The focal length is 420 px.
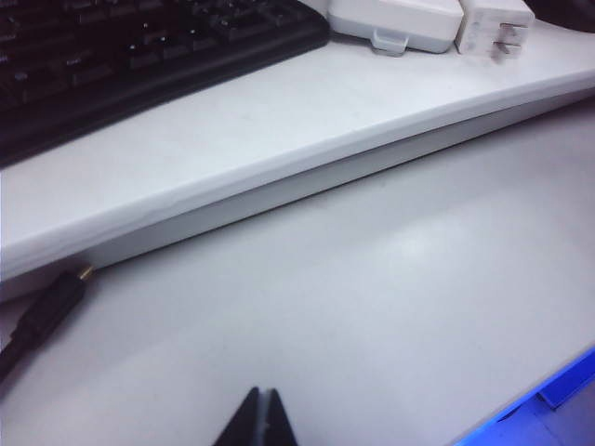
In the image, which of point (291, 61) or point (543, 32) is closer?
point (291, 61)

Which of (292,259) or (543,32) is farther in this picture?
(543,32)

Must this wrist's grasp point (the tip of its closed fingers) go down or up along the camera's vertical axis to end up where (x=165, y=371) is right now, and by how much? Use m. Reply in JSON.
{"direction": "down", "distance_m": 0.024}

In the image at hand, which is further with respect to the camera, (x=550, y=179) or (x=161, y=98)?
(x=550, y=179)

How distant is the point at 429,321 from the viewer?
203mm

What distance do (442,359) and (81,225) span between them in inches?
6.41

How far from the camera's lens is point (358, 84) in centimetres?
25.1

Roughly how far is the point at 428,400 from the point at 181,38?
0.225 metres

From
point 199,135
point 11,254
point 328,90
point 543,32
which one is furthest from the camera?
point 543,32

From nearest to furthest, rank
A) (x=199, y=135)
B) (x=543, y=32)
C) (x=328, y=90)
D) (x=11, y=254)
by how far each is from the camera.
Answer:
(x=11, y=254), (x=199, y=135), (x=328, y=90), (x=543, y=32)

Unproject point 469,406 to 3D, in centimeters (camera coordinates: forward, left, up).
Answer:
(17.7, -6.8, -7.6)

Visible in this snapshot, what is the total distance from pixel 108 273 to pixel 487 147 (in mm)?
255

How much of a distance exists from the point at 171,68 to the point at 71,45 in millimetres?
51

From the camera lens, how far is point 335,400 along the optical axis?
0.175 meters

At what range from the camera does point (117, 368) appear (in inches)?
7.02

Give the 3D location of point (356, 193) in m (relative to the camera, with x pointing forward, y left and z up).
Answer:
(0.259, -0.031, 0.019)

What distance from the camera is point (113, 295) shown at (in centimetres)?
20.2

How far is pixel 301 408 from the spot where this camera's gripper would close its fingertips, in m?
0.085

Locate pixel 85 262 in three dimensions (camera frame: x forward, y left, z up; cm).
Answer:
(19.3, 10.0, -1.7)

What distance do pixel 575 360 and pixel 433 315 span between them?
0.213ft

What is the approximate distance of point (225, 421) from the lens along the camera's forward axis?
0.547 feet

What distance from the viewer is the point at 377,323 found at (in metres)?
0.200

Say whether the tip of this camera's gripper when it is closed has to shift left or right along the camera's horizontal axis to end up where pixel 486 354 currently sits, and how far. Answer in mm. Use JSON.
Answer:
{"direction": "right", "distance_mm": 92}

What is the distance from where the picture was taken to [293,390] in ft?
0.578

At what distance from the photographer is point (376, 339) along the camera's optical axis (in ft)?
0.638

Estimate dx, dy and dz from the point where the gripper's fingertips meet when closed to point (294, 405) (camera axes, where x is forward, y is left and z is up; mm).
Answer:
(77, -5, -36)
